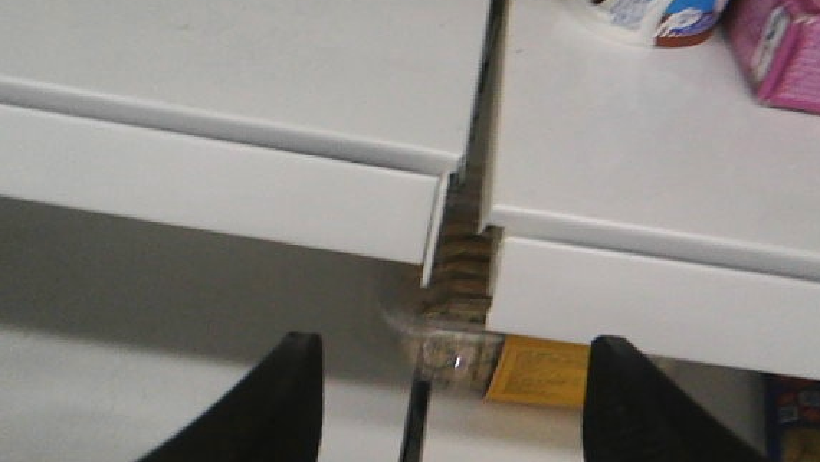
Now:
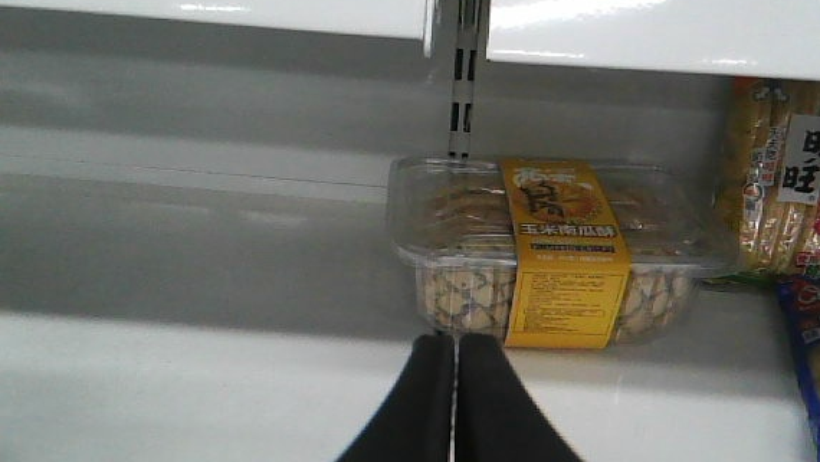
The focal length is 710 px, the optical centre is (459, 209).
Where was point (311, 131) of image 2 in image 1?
hidden
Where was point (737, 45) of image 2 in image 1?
[770, 341]
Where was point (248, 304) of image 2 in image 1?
[224, 325]
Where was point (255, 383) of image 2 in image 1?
hidden
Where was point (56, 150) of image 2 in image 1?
hidden
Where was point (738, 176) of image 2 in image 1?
hidden
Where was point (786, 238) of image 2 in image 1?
hidden
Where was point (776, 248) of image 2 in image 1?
hidden
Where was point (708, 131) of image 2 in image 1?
hidden
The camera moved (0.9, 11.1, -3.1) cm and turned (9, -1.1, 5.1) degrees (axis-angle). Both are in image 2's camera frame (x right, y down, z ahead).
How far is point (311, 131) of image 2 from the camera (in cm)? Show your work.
In image 1: hidden, so can't triangulate
Depth ≈ 66.3 cm
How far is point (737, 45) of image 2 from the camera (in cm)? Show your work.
In image 1: (770, 341)
Lens distortion: small
Corrected for the turn = (770, 341) rotated by (-9, 1.1, -5.1) degrees = (815, 432)
Disparity in y = 432 - 45 = 387 px
Pixels from centre = 432 - 209 = 223 px
Depth = (focal length · move down - pixels from centre · move ahead) / disparity = (710 · 11.1 - 223 · (-3.1)) / 387 = (7881 - (-691.3)) / 387 = 8572.3 / 387 = 22.2 cm
